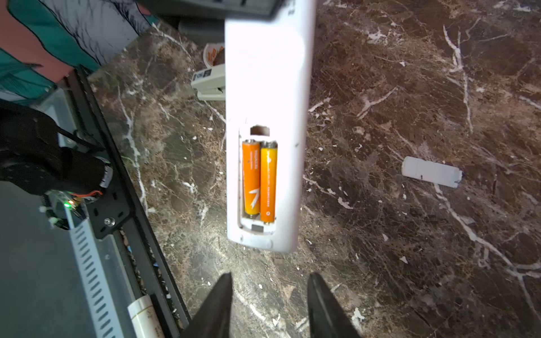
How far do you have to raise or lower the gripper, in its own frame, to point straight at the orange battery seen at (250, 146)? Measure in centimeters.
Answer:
5.3 cm up
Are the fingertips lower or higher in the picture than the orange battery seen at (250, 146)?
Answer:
lower
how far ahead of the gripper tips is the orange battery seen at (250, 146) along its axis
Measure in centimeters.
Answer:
4.2 cm
